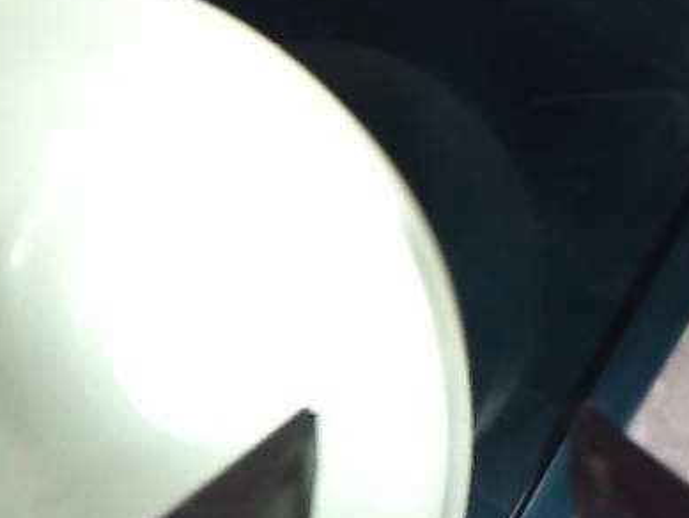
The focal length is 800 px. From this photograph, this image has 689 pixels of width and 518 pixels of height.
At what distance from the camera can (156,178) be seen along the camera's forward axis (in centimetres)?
16.1

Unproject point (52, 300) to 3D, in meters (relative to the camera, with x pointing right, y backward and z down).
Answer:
(-0.061, -0.179, 0.009)

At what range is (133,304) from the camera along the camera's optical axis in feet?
0.575

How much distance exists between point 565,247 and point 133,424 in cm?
10.3

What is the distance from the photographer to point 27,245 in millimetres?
172

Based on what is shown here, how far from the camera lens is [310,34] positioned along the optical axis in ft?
0.546

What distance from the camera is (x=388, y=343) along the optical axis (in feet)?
0.466

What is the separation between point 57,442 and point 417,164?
0.101 m

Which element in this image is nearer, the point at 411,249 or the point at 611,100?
the point at 411,249

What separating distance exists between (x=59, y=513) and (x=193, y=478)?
0.030 metres

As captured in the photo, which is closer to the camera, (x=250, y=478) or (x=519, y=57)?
(x=250, y=478)

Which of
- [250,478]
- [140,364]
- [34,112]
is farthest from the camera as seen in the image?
[140,364]

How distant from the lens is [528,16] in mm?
152

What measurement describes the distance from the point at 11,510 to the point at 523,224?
12.3 centimetres

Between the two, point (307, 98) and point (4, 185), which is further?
point (4, 185)

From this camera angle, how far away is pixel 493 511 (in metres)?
0.170

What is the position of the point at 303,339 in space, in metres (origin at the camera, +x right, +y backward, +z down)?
(-0.008, -0.163, 0.016)

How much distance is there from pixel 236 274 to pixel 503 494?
0.073 meters

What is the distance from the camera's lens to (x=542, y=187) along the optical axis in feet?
0.512

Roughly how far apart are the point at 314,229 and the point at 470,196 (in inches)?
1.37

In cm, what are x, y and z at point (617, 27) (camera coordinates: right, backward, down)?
(5.2, -14.7, -4.4)

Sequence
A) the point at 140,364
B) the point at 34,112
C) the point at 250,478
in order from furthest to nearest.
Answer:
1. the point at 140,364
2. the point at 34,112
3. the point at 250,478

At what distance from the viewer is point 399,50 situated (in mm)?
161
